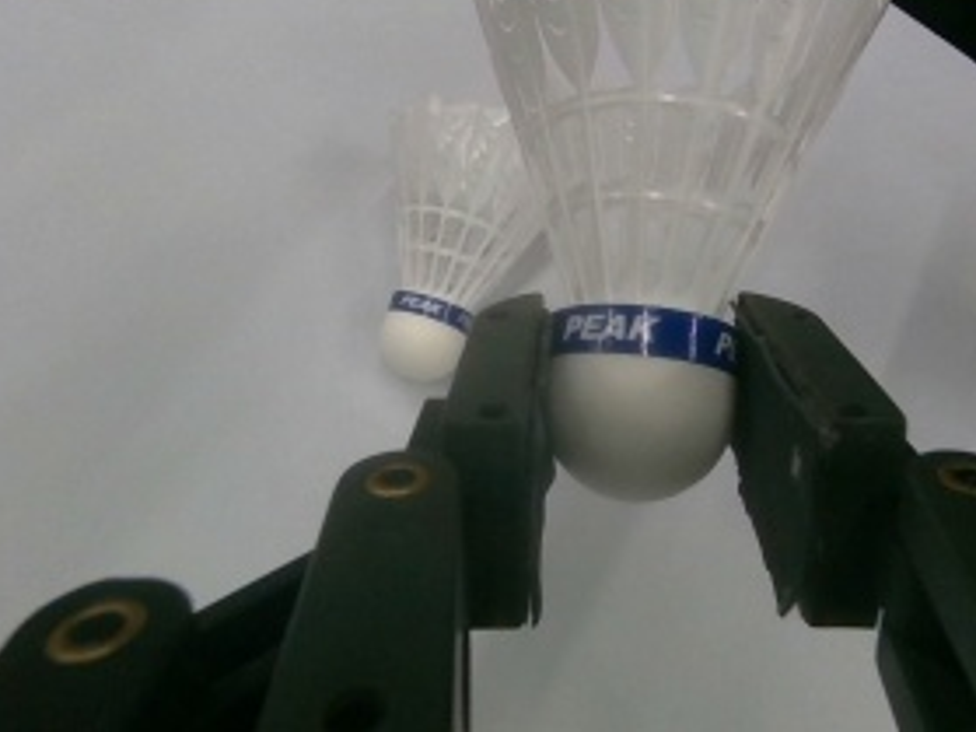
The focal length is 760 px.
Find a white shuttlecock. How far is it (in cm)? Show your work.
Pixel: (467, 197)
Edges: (401, 238), (527, 245)
Span in pixels = sqrt((527 - 401)^2 + (245 - 238)^2) = 126 px
Real span ≈ 3.8 cm
Depth = focal length * real span / span in pixels = 760 * 3.8 / 126 = 22.9 cm
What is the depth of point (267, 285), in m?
0.235
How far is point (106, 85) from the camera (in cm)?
24.8
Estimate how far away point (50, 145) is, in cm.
23.4
